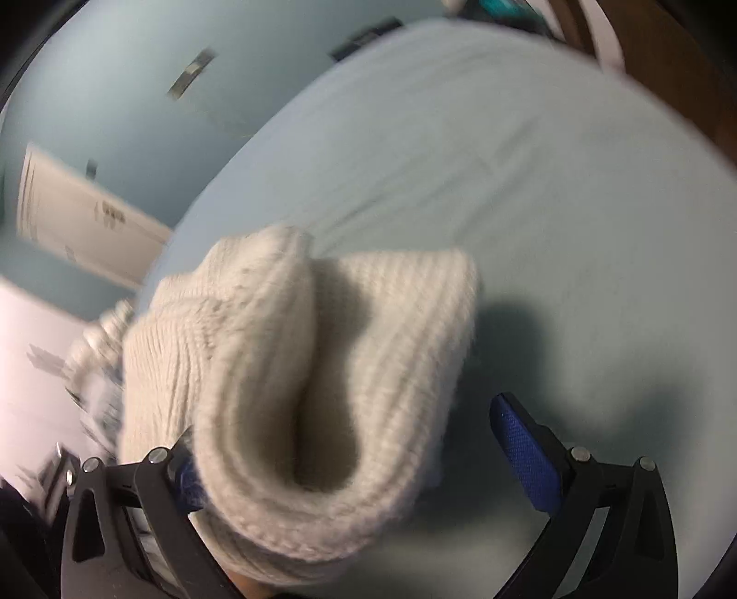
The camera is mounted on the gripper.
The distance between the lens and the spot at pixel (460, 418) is 154 millimeters.
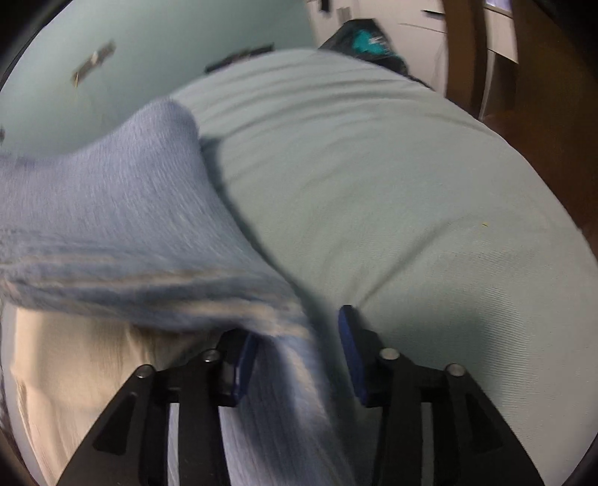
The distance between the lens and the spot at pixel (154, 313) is 84 millimeters.
